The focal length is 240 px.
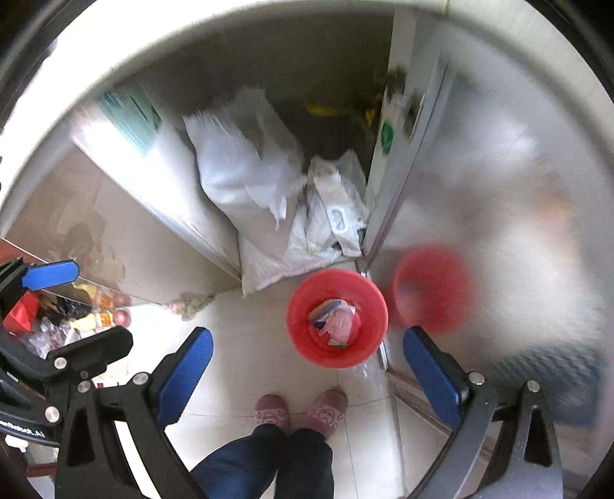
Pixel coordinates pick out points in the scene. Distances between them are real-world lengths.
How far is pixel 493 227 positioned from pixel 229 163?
0.355 metres

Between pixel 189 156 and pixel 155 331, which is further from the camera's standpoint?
pixel 155 331

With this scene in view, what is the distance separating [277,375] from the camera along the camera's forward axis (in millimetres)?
666

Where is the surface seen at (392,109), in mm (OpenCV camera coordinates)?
(102, -186, 228)

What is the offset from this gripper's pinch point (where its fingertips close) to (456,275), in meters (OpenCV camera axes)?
(0.151, -0.022, 0.076)

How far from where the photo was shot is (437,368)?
0.073m

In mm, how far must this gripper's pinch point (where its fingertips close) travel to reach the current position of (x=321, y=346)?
545

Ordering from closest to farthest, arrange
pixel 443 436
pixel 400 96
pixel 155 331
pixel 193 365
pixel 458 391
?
pixel 458 391 < pixel 193 365 < pixel 400 96 < pixel 443 436 < pixel 155 331

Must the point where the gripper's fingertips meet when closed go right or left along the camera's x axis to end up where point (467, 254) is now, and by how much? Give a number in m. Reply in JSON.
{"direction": "right", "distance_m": 0.144}

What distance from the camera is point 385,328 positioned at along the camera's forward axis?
1.509 feet

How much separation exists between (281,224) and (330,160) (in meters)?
0.190

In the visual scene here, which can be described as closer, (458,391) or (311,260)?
(458,391)

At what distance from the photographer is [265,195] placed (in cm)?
38.9

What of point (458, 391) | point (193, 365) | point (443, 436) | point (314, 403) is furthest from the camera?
point (314, 403)

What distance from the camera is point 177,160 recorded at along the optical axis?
0.342 meters

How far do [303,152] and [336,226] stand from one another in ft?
0.627

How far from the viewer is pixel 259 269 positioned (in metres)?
0.626

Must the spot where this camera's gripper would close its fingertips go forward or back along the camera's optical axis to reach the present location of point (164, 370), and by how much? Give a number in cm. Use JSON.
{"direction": "back", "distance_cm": 6.0}

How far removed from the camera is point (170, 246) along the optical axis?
1.227ft

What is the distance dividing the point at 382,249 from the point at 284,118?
12.70 inches

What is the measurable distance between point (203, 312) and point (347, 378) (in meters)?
0.532

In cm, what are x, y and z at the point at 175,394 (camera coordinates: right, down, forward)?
(-5.1, 5.1, 6.7)

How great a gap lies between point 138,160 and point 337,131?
14.63 inches

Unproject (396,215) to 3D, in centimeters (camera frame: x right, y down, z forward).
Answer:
(13.7, -7.1, 34.3)

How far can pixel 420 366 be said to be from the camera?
3.40 inches

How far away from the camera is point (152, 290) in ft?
1.954

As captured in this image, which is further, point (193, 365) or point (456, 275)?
point (456, 275)
